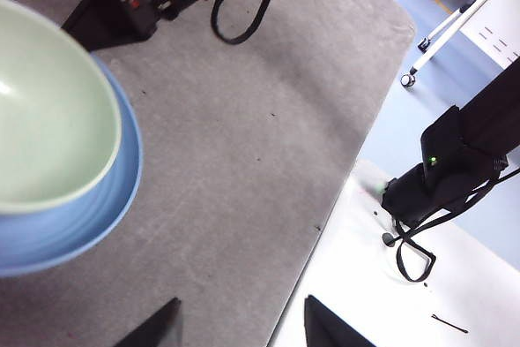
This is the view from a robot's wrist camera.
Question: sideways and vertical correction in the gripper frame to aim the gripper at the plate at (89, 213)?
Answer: 4.8in to the left and 1.5in down

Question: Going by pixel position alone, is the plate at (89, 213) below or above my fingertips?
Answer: above

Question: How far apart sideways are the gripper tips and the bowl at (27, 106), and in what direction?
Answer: 6.1in to the left

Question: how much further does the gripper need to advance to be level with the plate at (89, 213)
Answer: 7.3in

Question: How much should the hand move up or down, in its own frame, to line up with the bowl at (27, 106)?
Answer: 1.6in up

